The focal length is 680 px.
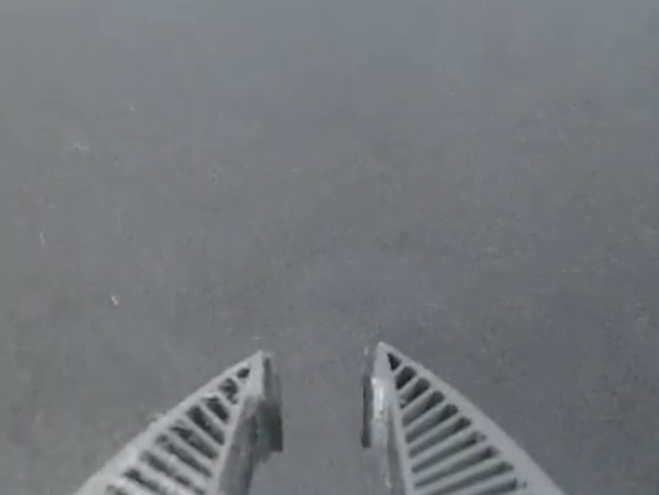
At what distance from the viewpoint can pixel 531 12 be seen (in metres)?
0.290

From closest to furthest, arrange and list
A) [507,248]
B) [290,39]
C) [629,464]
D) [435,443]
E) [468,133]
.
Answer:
1. [435,443]
2. [629,464]
3. [507,248]
4. [468,133]
5. [290,39]

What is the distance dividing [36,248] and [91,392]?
0.226 ft

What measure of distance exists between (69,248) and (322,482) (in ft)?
0.440

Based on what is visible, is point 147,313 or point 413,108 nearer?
point 147,313

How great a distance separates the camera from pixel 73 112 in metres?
0.300

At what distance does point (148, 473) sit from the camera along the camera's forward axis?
3.80 inches

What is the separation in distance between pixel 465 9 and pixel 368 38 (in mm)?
43

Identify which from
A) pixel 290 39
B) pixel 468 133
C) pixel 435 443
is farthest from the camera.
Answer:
pixel 290 39

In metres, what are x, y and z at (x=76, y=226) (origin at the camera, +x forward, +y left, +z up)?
(0.265, 0.098, 0.008)

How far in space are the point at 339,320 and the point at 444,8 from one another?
15.5 centimetres

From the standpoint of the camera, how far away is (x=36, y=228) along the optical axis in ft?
0.877

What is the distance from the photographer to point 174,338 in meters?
0.230

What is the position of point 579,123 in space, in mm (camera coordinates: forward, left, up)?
(254, -92, 46)

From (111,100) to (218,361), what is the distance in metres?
0.140

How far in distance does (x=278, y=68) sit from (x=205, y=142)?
48 mm

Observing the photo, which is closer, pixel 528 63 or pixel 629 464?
pixel 629 464

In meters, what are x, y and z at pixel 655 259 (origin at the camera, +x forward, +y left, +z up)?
(0.219, -0.105, -0.004)

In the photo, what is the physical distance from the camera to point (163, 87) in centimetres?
30.0

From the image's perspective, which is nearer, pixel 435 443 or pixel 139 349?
pixel 435 443

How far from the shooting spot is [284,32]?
1.009ft

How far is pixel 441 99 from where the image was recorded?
271mm

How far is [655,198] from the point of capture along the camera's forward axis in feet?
0.759
